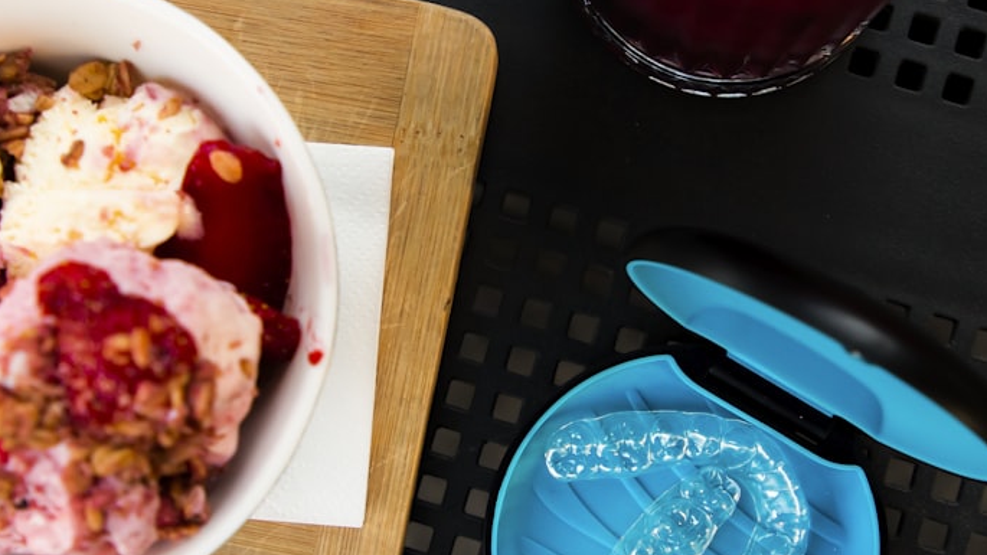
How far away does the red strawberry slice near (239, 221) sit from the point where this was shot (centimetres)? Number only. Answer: 27.3
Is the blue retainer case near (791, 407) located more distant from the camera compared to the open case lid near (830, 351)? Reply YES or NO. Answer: YES
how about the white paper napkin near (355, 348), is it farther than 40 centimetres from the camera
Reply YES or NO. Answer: NO
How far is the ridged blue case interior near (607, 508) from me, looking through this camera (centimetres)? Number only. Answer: 35.4
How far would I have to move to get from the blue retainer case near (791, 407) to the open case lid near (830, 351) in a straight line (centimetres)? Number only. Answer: 6.2
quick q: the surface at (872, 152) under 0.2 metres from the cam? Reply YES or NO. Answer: NO
